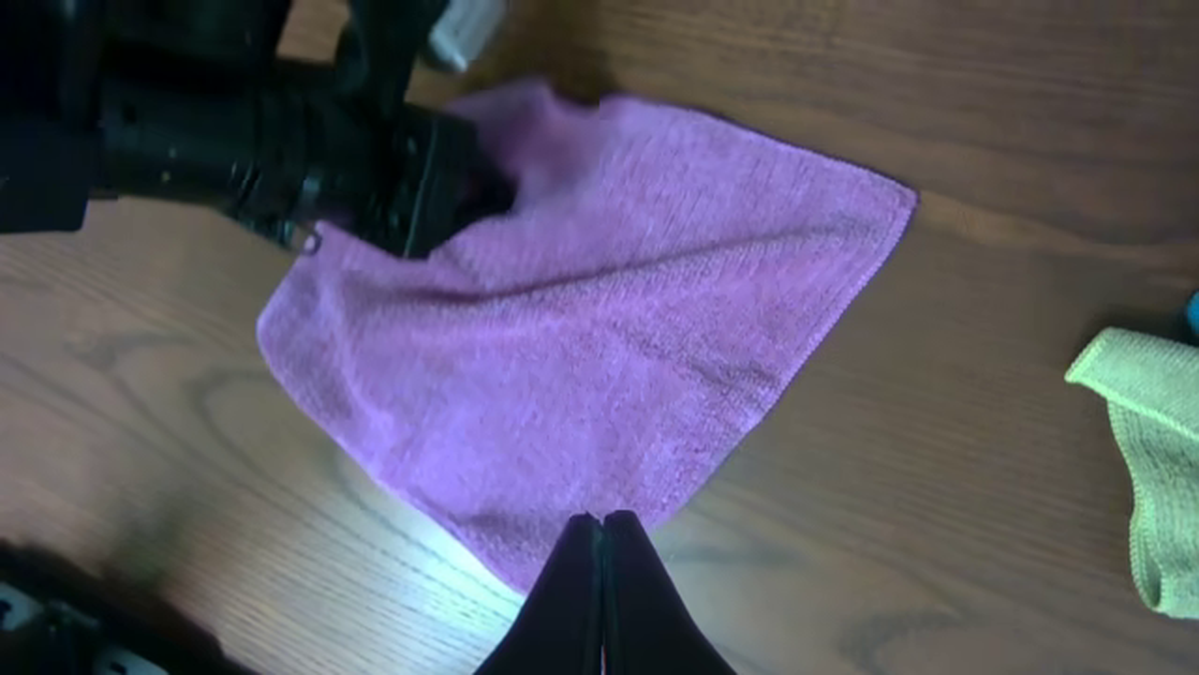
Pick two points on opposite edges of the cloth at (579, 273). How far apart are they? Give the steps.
True size ≈ 28.6 cm
Opposite edges: (404, 497), (704, 115)
Size in pixels = sqrt((704 - 404)^2 + (497 - 115)^2) = 486 px
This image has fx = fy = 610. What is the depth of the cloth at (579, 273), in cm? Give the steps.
Distance = focal length * true size / size in pixels = 610 * 28.6 / 486 = 35.9 cm
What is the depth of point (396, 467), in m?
0.379
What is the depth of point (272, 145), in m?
0.221
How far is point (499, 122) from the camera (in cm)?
36.0
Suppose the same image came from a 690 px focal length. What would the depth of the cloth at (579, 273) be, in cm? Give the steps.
Distance = focal length * true size / size in pixels = 690 * 28.6 / 486 = 40.6 cm
